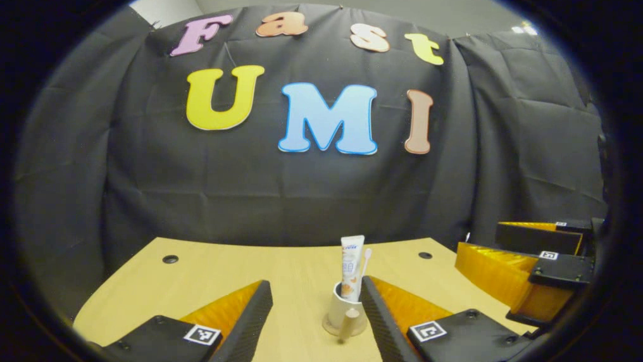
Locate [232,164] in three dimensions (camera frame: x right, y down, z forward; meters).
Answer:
(-0.314, -0.071, 0.668)

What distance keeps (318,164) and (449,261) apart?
0.62 m

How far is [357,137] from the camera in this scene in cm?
71.4

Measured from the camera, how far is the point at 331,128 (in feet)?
2.26

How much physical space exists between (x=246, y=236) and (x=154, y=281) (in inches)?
16.56

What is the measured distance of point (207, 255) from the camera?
1.752 ft

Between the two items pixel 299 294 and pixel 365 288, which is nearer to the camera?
pixel 365 288

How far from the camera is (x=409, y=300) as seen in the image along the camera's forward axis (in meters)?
0.09

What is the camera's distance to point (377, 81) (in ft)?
2.29

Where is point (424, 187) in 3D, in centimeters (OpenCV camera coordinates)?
(47.1, 2.4, 84.2)

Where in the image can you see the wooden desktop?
(296, 359)

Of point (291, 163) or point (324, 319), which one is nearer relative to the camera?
point (324, 319)

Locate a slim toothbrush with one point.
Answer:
(367, 257)

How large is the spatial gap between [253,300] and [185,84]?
85.0 cm

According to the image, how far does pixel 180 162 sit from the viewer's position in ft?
2.05

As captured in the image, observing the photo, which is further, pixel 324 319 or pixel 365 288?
pixel 324 319

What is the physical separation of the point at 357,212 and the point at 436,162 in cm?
47.0

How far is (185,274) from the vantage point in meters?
0.41

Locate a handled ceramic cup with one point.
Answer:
(343,309)

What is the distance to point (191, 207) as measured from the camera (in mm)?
662
